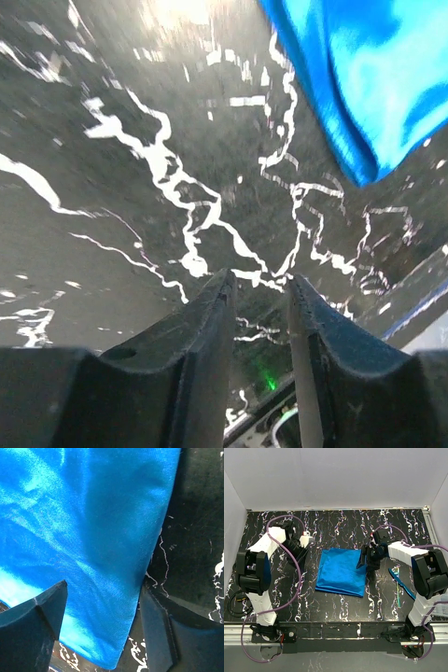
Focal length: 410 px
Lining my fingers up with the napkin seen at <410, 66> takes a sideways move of 0.073 meters to the right.
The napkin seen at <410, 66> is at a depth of 0.197 meters.
